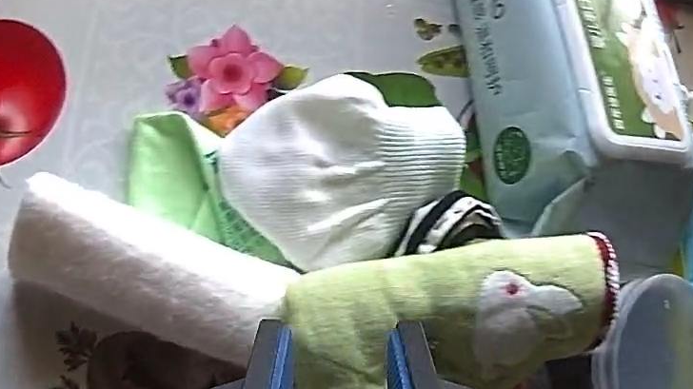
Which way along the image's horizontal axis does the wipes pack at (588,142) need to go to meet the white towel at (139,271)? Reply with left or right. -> Left.
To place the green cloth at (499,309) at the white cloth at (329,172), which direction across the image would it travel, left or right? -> Left.
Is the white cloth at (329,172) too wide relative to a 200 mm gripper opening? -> No.
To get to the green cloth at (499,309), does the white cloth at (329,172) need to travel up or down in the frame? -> Down.
